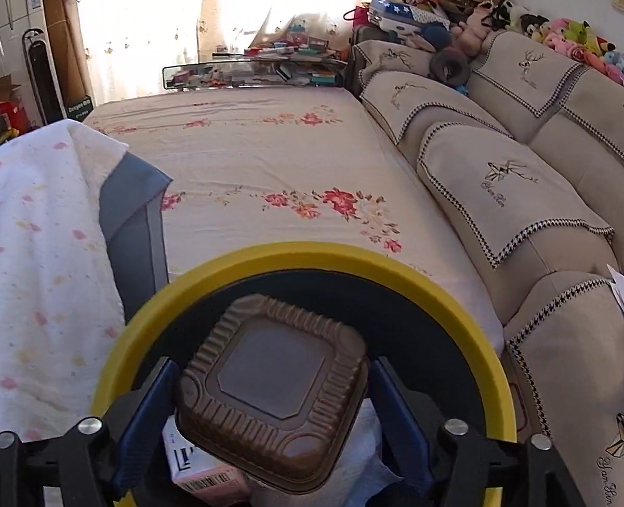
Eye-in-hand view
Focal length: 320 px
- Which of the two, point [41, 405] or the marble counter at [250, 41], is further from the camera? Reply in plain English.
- I don't see any marble counter in this image.
- Does this frame include the beige sofa? Write 1 for yes and 0 for no.
- 1
- How far does the camera sit from the yellow trash bin at [302, 264]? A rough figure will do. Reply in plain English.
- The distance from the camera to the yellow trash bin at [302, 264] is 21 centimetres.
- The brown plastic tray or point [184, 251], which one's closer? Reply in plain English.
- Between point [184, 251] and the brown plastic tray, the one more in the foreground is the brown plastic tray.
- Depth reading at the pink carton? A rough figure will do. Reply in plain English.
- Seen from the camera, the pink carton lies at a depth of 14 centimetres.
- How far back from the lens is point [226, 108]? A rough figure will do. Reply in plain English.
- The camera is separated from point [226, 108] by 160 centimetres.
